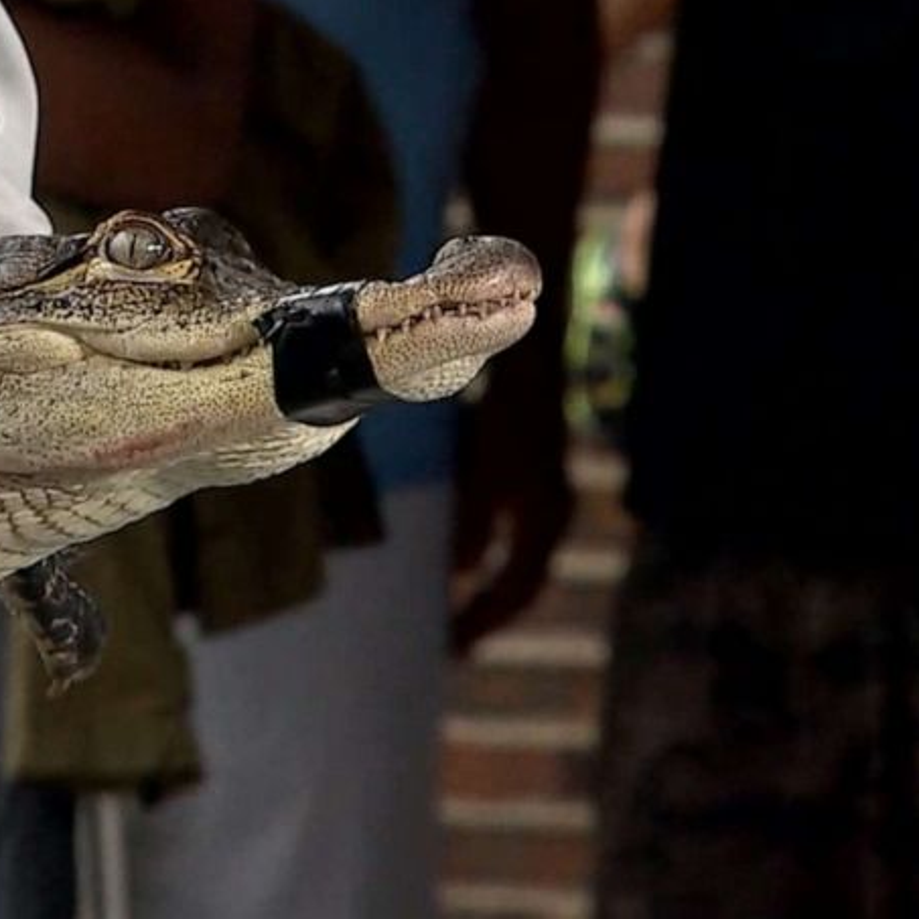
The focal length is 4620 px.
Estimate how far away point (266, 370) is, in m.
1.362
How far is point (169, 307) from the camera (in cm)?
138.5
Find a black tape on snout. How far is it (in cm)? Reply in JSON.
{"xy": [321, 358], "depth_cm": 134.8}
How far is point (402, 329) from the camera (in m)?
1.328
